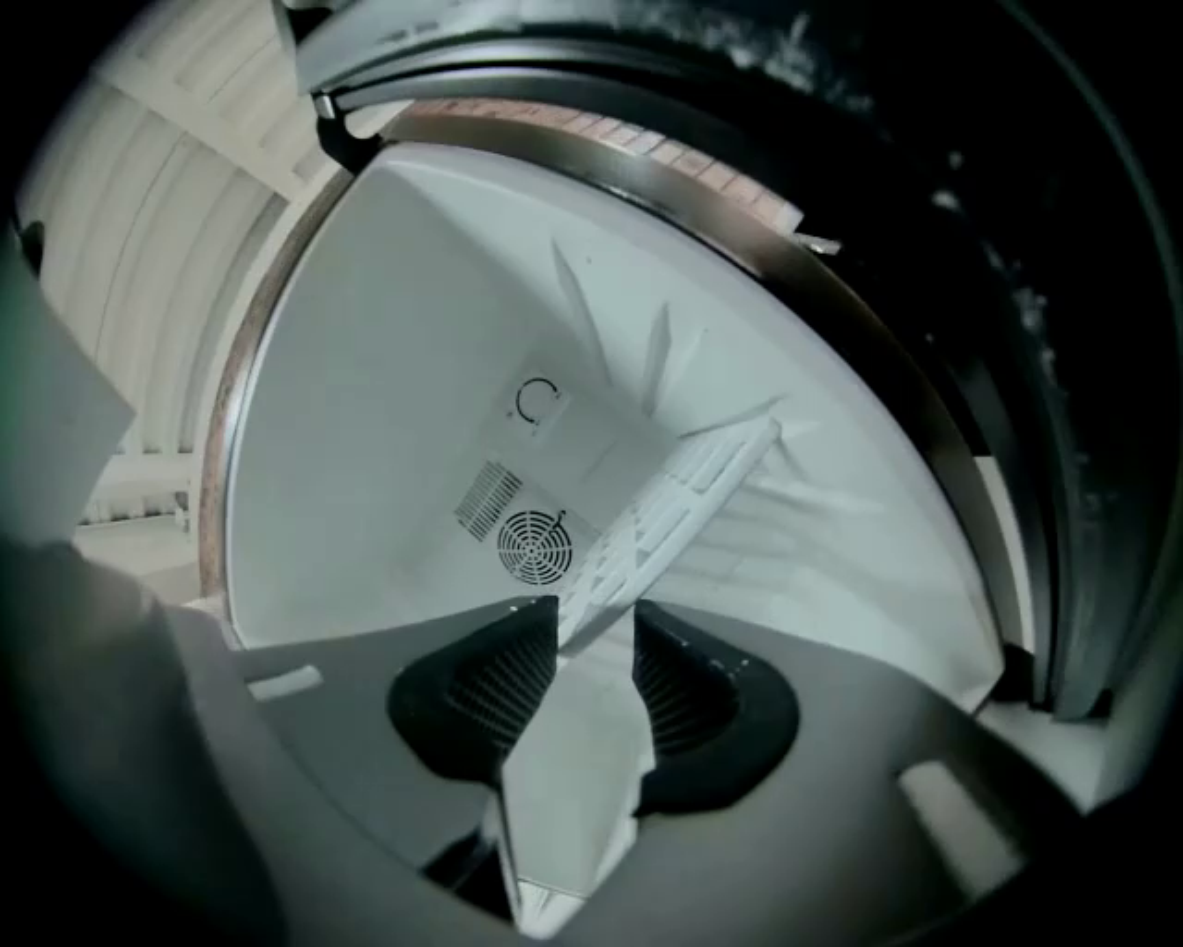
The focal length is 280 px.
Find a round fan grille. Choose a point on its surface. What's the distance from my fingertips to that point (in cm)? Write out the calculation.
Where the fingertips would meet: pixel (575, 597), depth ≈ 10.7 cm
Round fan grille: pixel (531, 541), depth ≈ 27.9 cm
Forward = object depth - fingertip depth = 27.9 - 10.7 = 17.2 cm
Right of the fingertips ≈ -5.6 cm
Down from the fingertips ≈ 2.5 cm
Distance = √(forward² + right² + down²) = √(17.2² + (-5.6)² + 2.5²) = 18.3 cm
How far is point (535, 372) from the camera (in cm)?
27.2
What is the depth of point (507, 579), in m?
0.29
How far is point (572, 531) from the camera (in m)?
0.27
